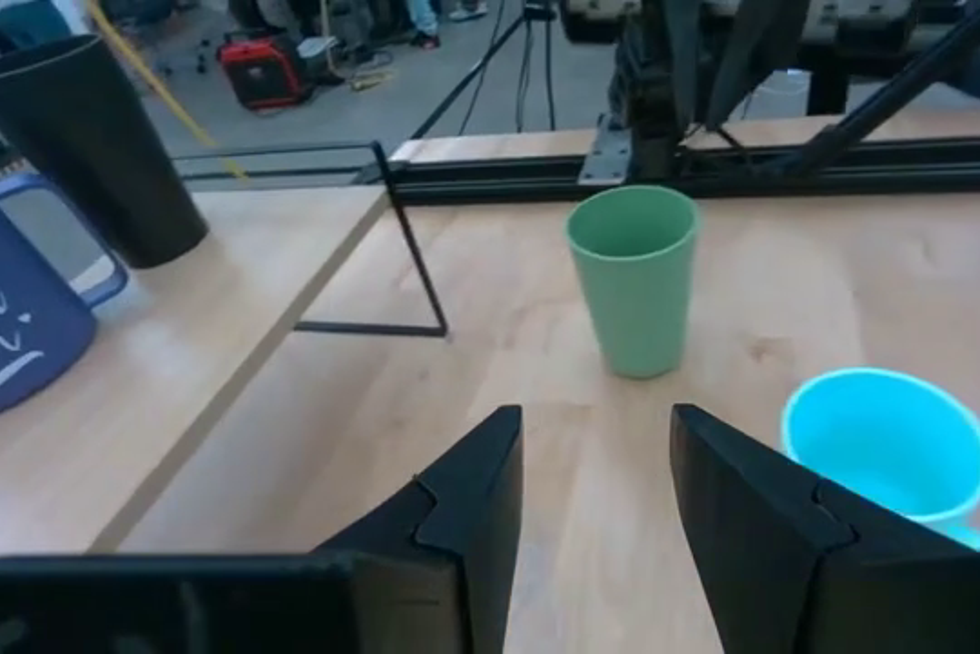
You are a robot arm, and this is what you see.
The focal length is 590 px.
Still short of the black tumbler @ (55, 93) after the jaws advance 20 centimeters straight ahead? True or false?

True

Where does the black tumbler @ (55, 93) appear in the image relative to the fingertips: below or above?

Above

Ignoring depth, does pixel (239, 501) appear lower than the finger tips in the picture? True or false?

True

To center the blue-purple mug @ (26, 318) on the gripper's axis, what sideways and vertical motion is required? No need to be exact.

28 centimeters left / 4 centimeters down

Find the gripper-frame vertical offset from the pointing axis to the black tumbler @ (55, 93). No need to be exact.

7 centimeters up

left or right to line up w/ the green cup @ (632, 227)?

Right

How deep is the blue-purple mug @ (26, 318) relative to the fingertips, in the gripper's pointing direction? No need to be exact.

~19 centimeters

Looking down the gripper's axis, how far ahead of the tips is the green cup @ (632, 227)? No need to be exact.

~32 centimeters

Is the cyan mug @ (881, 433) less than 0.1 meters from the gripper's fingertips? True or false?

False

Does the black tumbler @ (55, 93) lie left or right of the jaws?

Left

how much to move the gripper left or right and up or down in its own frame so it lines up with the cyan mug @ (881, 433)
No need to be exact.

16 centimeters right / 10 centimeters down

